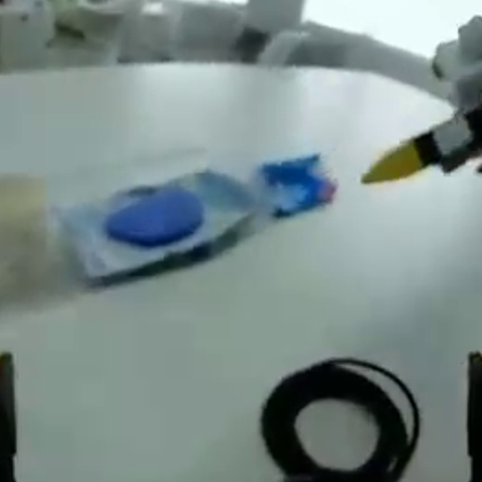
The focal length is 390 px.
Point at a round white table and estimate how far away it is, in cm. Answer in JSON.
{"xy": [186, 332], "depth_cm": 29.1}
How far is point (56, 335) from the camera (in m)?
0.256
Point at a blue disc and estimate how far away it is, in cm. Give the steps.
Position in the image: (159, 216)
Endpoints: (107, 218), (203, 218)
Size in pixels = 203 - 107 = 96 px
Actual size: about 10.0 cm
Depth = focal length * actual size / size in pixels = 390 * 10.0 / 96 = 40.6 cm
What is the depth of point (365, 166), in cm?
68.4
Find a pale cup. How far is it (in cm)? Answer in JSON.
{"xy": [11, 216], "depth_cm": 25.4}
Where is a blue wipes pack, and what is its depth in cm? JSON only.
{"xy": [293, 184], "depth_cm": 52.3}
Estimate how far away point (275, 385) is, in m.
0.258
